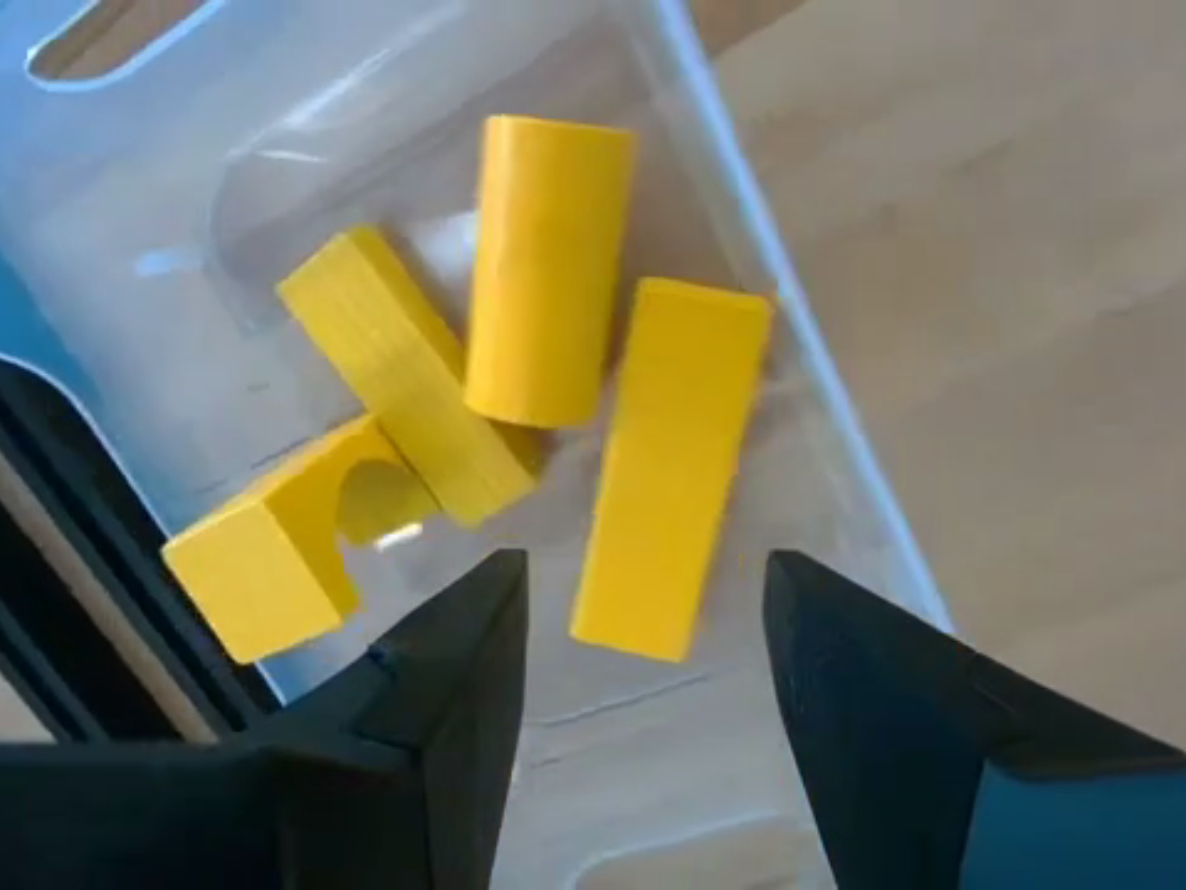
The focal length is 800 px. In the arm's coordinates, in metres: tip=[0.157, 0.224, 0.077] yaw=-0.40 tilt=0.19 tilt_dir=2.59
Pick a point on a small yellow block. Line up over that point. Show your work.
Small yellow block: pixel (698, 325)
Where the gripper would land: (695, 435)
Error right in the picture ≈ -0.001 m
Error up in the picture ≈ 0.025 m
Picture right, in the arm's axes = (cos(yaw), sin(yaw)) = (cos(-0.40), sin(-0.40)) = (0.921, -0.389)
Picture up, in the arm's axes = (-sin(yaw), cos(yaw)) = (0.389, 0.921)
Move = error right · picture right + error up · picture up = -0.001 · (0.921, -0.389) + 0.025 · (0.389, 0.921) = (0.009, 0.023) m
Goal = tip + move = (0.157, 0.224) + (0.009, 0.023) = (0.166, 0.247) m
Distance to move = √(0.009² + 0.023²) = 0.025 m
Lined up before the move (within 0.02 m)? 0.025 ≥ 0.02, so no
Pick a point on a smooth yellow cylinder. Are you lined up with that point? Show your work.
Smooth yellow cylinder: pixel (557, 164)
Where the gripper would land: (695, 435)
Error right in the picture ≈ -0.028 m
Error up in the picture ≈ 0.056 m
Picture right, in the arm's axes = (cos(yaw), sin(yaw)) = (cos(-0.40), sin(-0.40)) = (0.921, -0.389)
Picture up, in the arm's axes = (-sin(yaw), cos(yaw)) = (0.389, 0.921)
Move = error right · picture right + error up · picture up = -0.028 · (0.921, -0.389) + 0.056 · (0.389, 0.921) = (-0.004, 0.062) m
Goal = tip + move = (0.157, 0.224) + (-0.004, 0.062) = (0.153, 0.286) m
Distance to move = √((-0.004)² + 0.062²) = 0.062 m
Lined up (within 0.02 m)? 0.062 ≥ 0.02, so no
